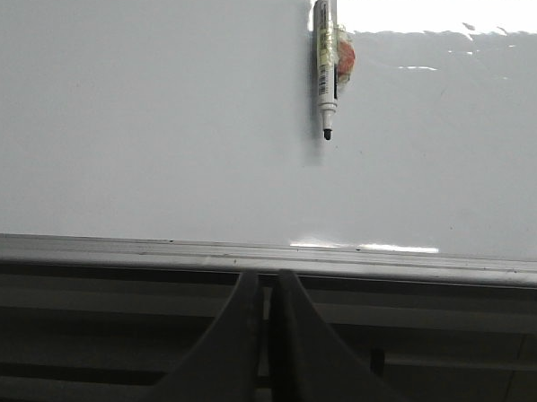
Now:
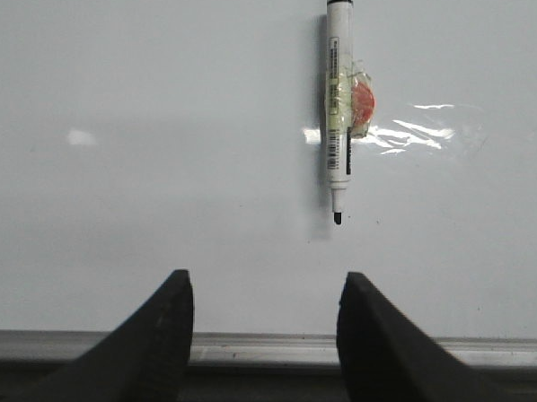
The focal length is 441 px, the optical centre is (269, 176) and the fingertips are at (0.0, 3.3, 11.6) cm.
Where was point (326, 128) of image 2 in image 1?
[318, 67]
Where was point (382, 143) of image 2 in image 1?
[362, 90]
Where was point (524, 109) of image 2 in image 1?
[472, 69]
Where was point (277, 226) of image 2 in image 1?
[276, 152]
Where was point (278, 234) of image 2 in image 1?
[277, 159]
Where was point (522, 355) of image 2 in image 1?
[493, 270]
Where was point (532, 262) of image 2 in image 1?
[492, 189]
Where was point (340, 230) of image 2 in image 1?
[330, 157]
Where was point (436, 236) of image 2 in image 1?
[410, 165]
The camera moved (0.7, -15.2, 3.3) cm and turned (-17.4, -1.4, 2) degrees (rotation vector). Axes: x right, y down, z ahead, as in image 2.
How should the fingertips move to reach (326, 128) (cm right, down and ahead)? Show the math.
In image 1: (318, 67)
Lens distortion: small
Corrected for the turn = (318, 67) rotated by (17.4, 1.4, -2) degrees = (330, -95)
Parallax in y = -95 - 128 = -223 px
Pixels from centre = -95 - 176 = -271 px
Depth = (focal length · move down - pixels from centre · move ahead) / parallax = (441 · (-15.2) - (-271) · 3.3) / (-223) = (-6703.2 - (-894.3)) / (-223) = -5808.9 / (-223) = 26.0 cm
Right of the camera = (x - centre x) · depth / focal length = (326 - 269) · 26.0 / 441 = 3.4 cm
Down from the camera = (y - centre y) · depth / focal length = (128 - 176) · 26.0 / 441 = -2.8 cm
From the fingertips = (right, down, depth) - fingertips = (3.4, -2.8, 26.0) - (0.0, 3.3, 11.6) = (3.4, -6.1, 14.4) cm
Is that point where the fingertips would close? no
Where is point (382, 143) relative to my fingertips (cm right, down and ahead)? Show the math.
In image 1: (362, 90)
Lens distortion: small
Corrected for the turn = (362, 90) rotated by (17.4, 1.4, -2) degrees = (379, -68)
Parallax in y = -68 - 143 = -211 px
Pixels from centre = -68 - 176 = -244 px
Depth = (focal length · move down - pixels from centre · move ahead) / parallax = (441 · (-15.2) - (-244) · 3.3) / (-211) = (-6703.2 - (-805.2)) / (-211) = -5898 / (-211) = 28.0 cm
Right of the camera = (x - centre x) · depth / focal length = (382 - 269) · 28.0 / 441 = 7.2 cm
Down from the camera = (y - centre y) · depth / focal length = (143 - 176) · 28.0 / 441 = -2.1 cm
From the fingertips = (right, down, depth) - fingertips = (7.2, -2.1, 28.0) - (0.0, 3.3, 11.6) = (7.2, -5.4, 16.4) cm
Is that point where the fingertips would close? no
